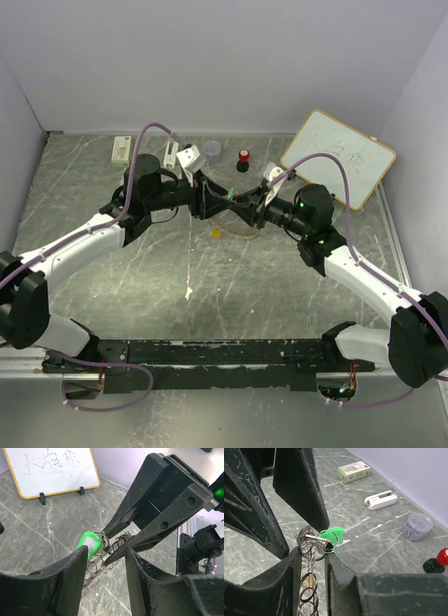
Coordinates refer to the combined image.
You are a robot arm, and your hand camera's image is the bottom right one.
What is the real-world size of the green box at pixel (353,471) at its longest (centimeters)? about 11.8 cm
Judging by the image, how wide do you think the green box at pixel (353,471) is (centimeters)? about 6.3 cm
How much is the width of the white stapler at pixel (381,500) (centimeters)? about 4.4 cm
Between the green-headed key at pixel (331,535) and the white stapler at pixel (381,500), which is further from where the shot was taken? the white stapler
